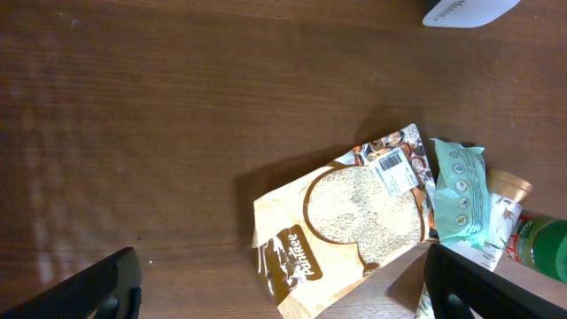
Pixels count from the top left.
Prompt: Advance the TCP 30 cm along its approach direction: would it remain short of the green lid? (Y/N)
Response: N

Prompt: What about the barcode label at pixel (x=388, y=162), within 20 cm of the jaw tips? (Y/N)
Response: N

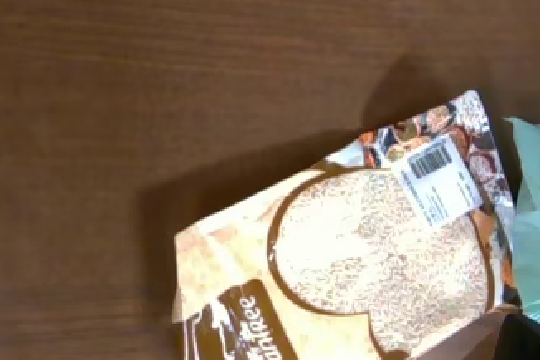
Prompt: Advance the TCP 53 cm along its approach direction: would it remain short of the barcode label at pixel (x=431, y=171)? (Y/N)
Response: N

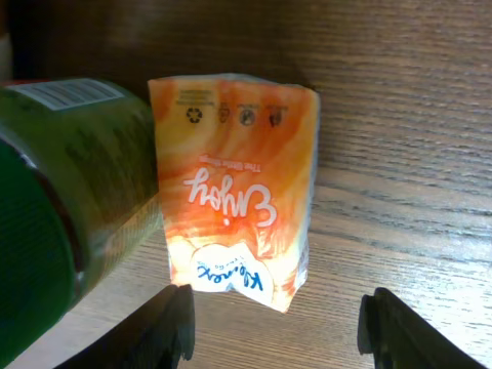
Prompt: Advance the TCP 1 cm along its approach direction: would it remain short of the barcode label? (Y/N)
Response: Y

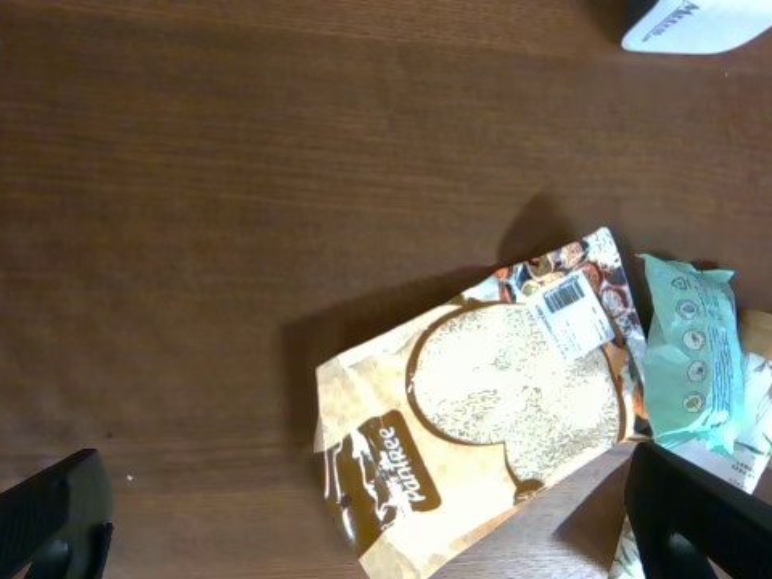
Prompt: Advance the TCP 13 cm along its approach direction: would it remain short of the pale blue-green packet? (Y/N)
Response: Y

